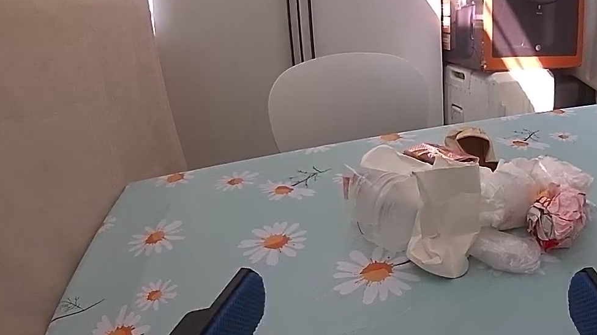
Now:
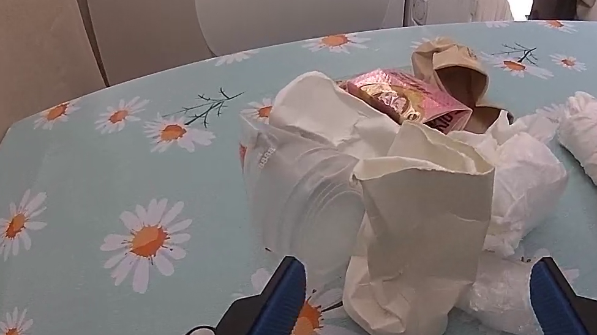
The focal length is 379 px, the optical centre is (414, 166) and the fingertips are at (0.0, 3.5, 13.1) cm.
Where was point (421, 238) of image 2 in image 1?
[447, 210]
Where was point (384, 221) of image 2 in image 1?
[427, 193]
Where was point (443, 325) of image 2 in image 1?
[466, 266]
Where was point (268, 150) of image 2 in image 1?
[361, 180]
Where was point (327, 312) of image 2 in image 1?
[397, 266]
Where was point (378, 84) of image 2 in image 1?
[422, 150]
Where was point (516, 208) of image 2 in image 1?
[497, 194]
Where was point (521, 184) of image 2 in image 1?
[499, 181]
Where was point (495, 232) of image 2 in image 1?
[487, 209]
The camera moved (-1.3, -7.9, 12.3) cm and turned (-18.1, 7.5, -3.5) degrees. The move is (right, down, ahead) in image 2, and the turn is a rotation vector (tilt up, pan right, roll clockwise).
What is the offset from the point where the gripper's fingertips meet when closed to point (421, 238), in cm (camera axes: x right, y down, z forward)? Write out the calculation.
Same point in image 1: (447, 210)
Lens distortion: small
Without the rotation = (447, 210) rotated by (18.1, -7.5, 3.5) degrees = (398, 89)
Disparity in y = 89 - 238 = -149 px
Pixels from centre = 89 - 166 = -77 px
Depth = (focal length * move down - pixels from centre * move ahead) / disparity = (379 * (-7.9) - (-77) * 12.3) / (-149) = (-2994.1 - (-947.1)) / (-149) = -2047 / (-149) = 13.7 cm
Right of the camera = (x - centre x) * depth / focal length = (421 - 414) * 13.7 / 379 = 0.3 cm
Down from the camera = (y - centre y) * depth / focal length = (238 - 166) * 13.7 / 379 = 2.6 cm
From the fingertips = (right, down, depth) - fingertips = (0.3, 2.6, 13.7) - (0.0, 3.5, 13.1) = (0.3, -0.9, 0.6) cm
Would the fingertips close on that exact spot? maybe
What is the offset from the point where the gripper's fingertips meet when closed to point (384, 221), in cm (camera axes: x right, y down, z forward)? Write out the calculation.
Same point in image 1: (427, 193)
Lens distortion: small
Without the rotation = (427, 193) rotated by (18.1, -7.5, 3.5) degrees = (379, 70)
Disparity in y = 70 - 221 = -151 px
Pixels from centre = 70 - 166 = -96 px
Depth = (focal length * move down - pixels from centre * move ahead) / disparity = (379 * (-7.9) - (-96) * 12.3) / (-151) = (-2994.1 - (-1180.8)) / (-151) = -1813.3 / (-151) = 12.0 cm
Right of the camera = (x - centre x) * depth / focal length = (384 - 414) * 12.0 / 379 = -0.9 cm
Down from the camera = (y - centre y) * depth / focal length = (221 - 166) * 12.0 / 379 = 1.7 cm
From the fingertips = (right, down, depth) - fingertips = (-0.9, 1.7, 12.0) - (0.0, 3.5, 13.1) = (-0.9, -1.8, -1.1) cm
Would the fingertips close on that exact spot? no
